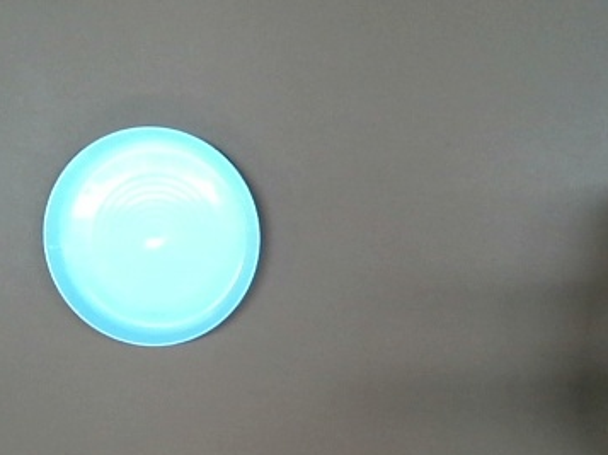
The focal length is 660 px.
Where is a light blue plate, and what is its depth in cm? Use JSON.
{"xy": [152, 224], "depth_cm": 57.5}
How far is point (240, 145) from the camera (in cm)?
56.9
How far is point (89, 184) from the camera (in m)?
0.57
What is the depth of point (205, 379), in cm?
59.7
